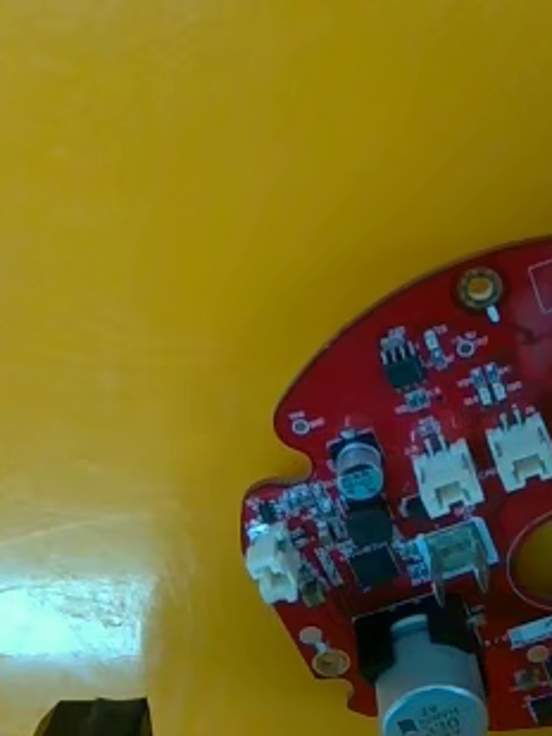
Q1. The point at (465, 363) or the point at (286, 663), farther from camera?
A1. point at (286, 663)

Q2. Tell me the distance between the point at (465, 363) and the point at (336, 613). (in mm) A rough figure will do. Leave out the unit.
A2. 47

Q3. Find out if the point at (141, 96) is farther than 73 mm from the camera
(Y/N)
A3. Y

